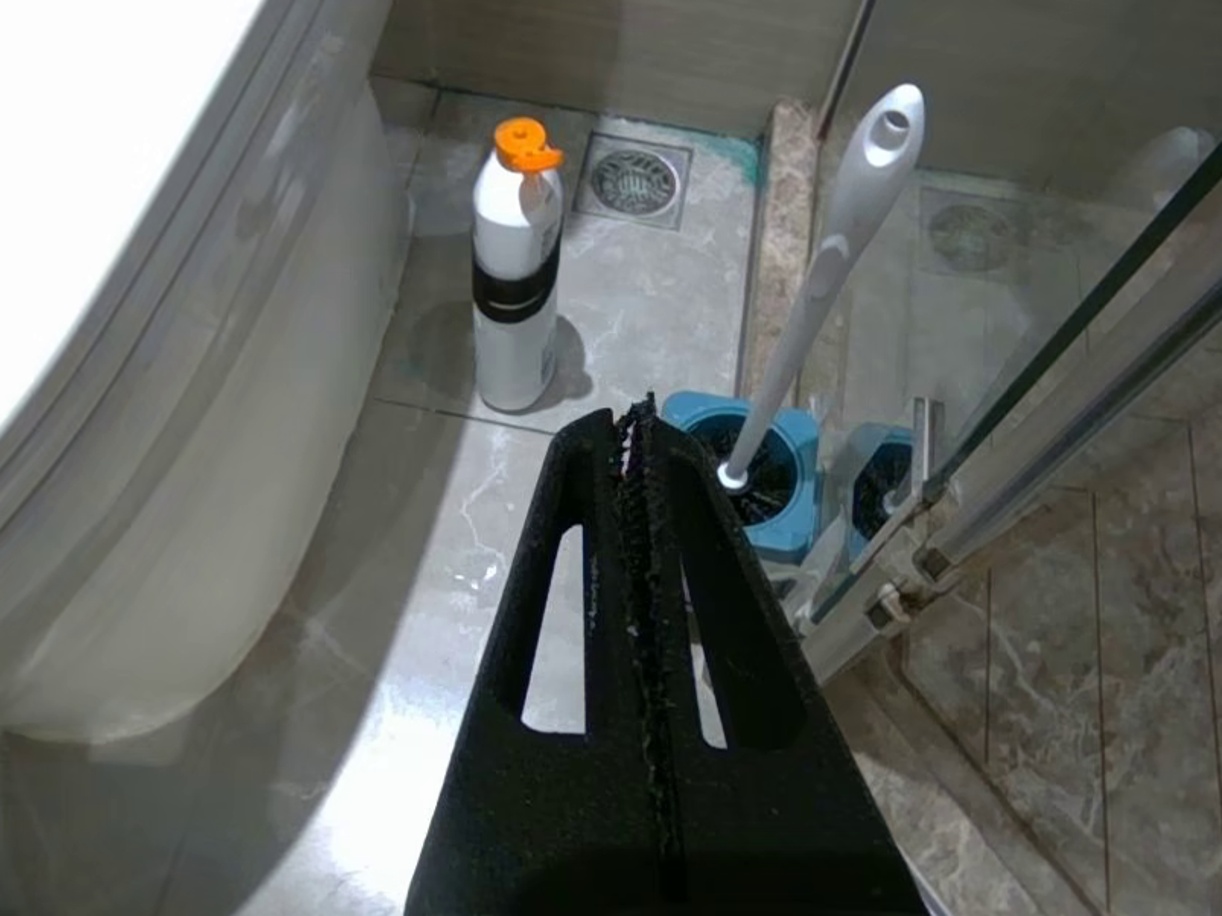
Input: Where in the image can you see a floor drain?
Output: (633, 181)
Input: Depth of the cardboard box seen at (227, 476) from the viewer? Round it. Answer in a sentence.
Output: I'd need a view that shows the cardboard box, and this one doesn't.
